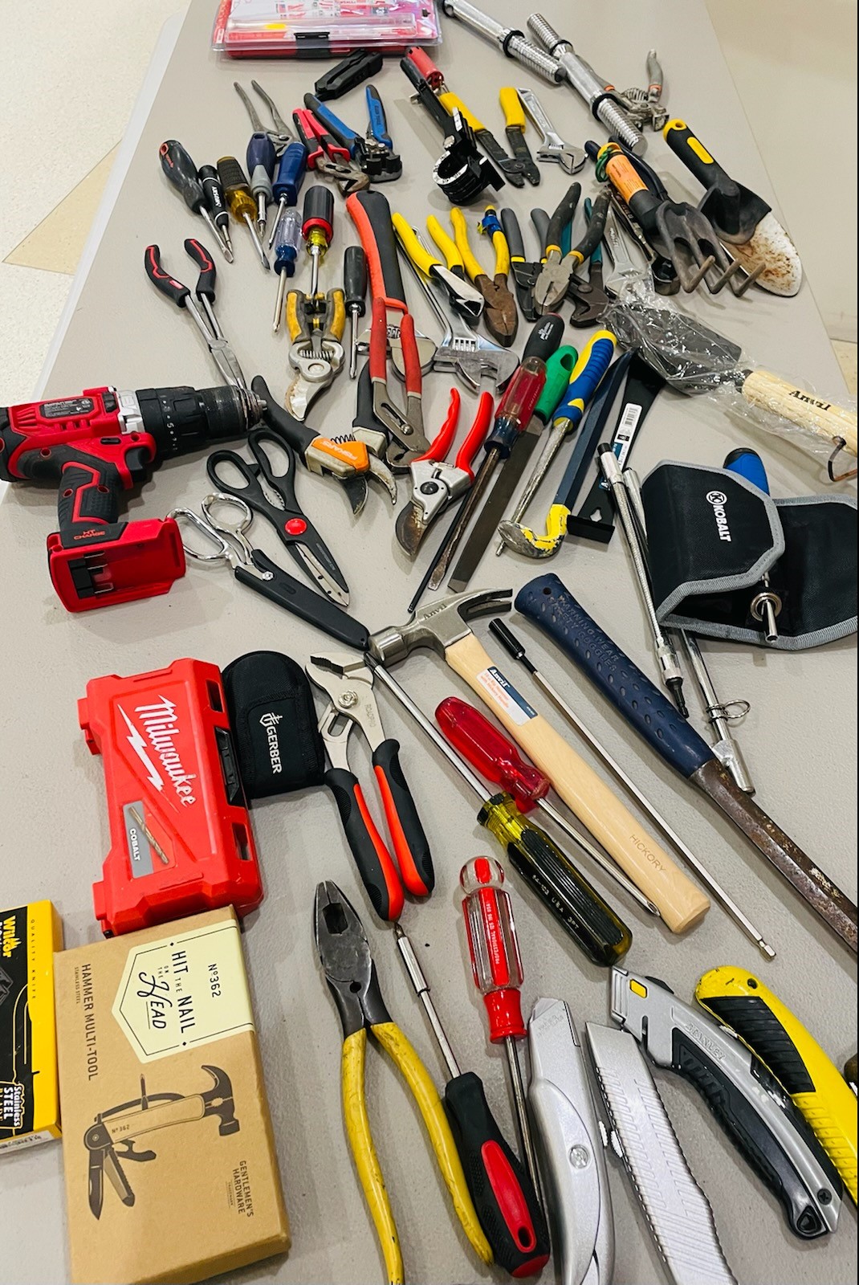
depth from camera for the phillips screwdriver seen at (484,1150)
Its depth is about 22.3 inches.
